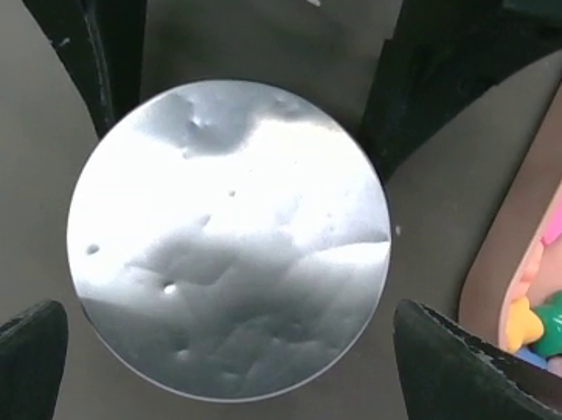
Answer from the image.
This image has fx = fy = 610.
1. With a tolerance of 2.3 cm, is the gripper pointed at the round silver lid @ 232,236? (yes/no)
yes
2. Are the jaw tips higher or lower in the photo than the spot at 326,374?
higher
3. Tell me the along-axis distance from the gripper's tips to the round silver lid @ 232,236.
0.7 in
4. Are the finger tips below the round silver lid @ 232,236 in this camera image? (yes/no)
yes
